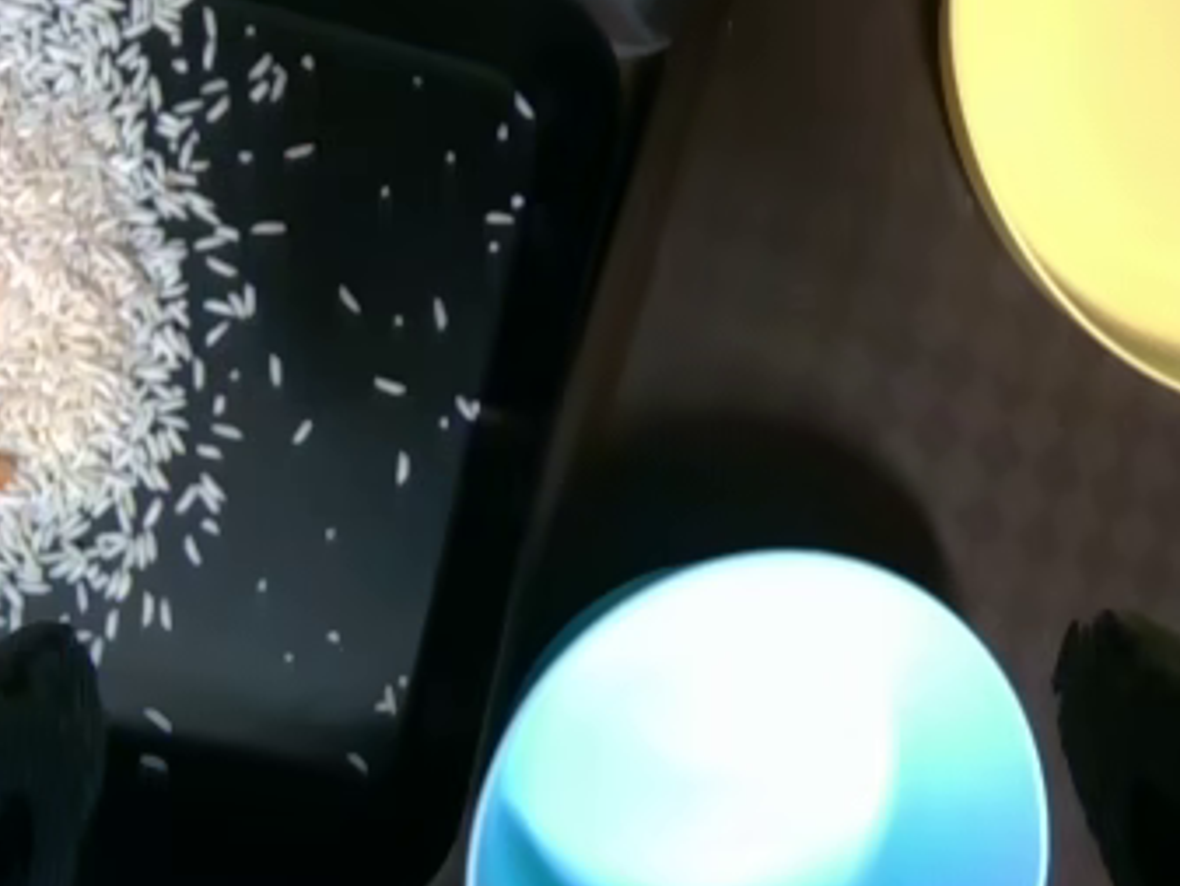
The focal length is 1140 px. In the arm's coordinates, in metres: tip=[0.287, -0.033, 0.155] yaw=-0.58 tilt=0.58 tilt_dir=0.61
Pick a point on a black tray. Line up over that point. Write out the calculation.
Black tray: pixel (442, 523)
Where the gripper would land: (392, 485)
Gap right in the picture ≈ 0.011 m
Gap up in the picture ≈ -0.010 m
Picture right, in the arm's axes = (cos(yaw), sin(yaw)) = (cos(-0.58), sin(-0.58)) = (0.836, -0.548)
Picture up, in the arm's axes = (-sin(yaw), cos(yaw)) = (0.548, 0.836)
Move = gap right × picture right + gap up × picture up = 0.011 × (0.836, -0.548) + (-0.010) × (0.548, 0.836) = (0.004, -0.014) m
Target = tip + move = (0.287, -0.033) + (0.004, -0.014) = (0.291, -0.047) m
Length of the move = √(0.004² + (-0.014)²) = 0.015 m
Already lined up (within 0.02 m)? 0.015 < 0.02, so yes
